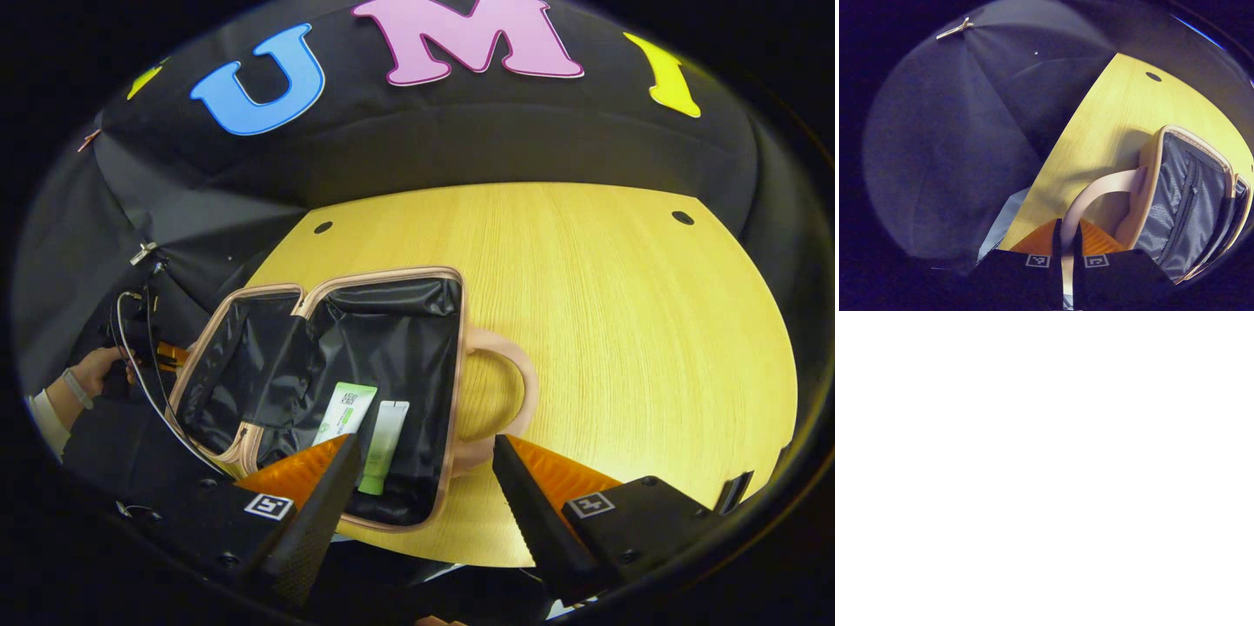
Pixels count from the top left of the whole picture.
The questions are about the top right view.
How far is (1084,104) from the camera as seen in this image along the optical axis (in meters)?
0.212

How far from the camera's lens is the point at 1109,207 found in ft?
0.476

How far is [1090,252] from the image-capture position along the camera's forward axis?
67 mm

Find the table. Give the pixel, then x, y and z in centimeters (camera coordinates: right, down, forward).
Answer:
(1120,112), at (12.3, -8.5, 19.9)

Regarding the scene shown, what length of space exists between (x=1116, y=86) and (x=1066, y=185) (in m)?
0.248

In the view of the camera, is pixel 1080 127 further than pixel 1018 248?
Yes

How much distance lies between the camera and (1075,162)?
0.177m

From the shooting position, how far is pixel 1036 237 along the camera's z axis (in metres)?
0.093

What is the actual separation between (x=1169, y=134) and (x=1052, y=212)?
18.7cm

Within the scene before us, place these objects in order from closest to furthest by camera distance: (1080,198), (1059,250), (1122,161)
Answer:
(1059,250) → (1080,198) → (1122,161)

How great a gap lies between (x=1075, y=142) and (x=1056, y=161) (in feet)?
0.135

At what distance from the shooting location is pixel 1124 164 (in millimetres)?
167

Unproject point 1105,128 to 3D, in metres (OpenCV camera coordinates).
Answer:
(0.088, -0.046, 0.190)

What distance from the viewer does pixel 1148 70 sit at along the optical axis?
0.255 meters

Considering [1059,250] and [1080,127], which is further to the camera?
[1080,127]

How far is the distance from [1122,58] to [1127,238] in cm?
51.2

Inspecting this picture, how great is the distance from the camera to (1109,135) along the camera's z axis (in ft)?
0.609

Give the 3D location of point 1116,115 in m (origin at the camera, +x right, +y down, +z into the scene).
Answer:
(0.112, -0.077, 0.198)
